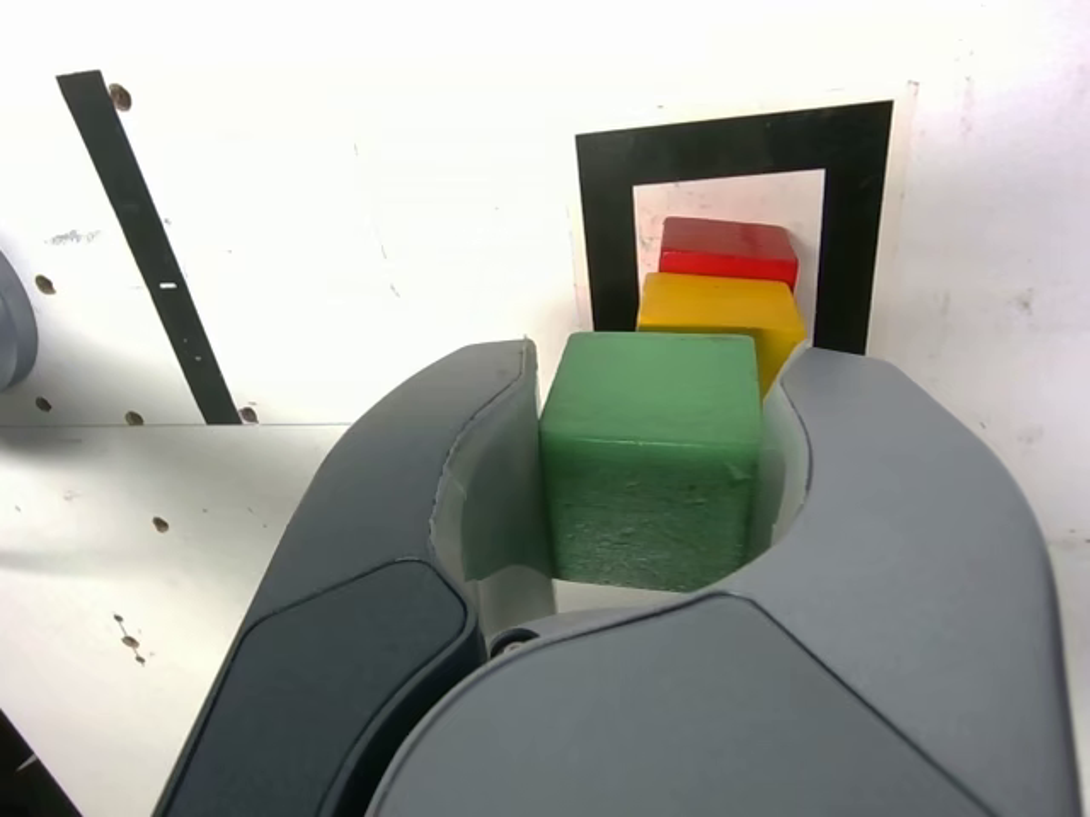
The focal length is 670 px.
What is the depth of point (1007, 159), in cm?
20.1
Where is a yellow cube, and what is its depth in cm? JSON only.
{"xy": [758, 310], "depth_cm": 16.6}
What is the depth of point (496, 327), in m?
0.261
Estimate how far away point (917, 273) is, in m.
0.222
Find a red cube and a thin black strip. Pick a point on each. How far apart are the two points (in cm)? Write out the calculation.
Red cube: at (699, 245), depth ≈ 20.1 cm
Thin black strip: at (86, 92), depth ≈ 24.6 cm
Offset in the image plane ≈ 22.8 cm
Depth offset = 24.6 − 20.1 = 4.5 cm
Distance = √(offset in the image plane² + depth offset²) = √(22.8² + 4.5²) = 23.2 cm
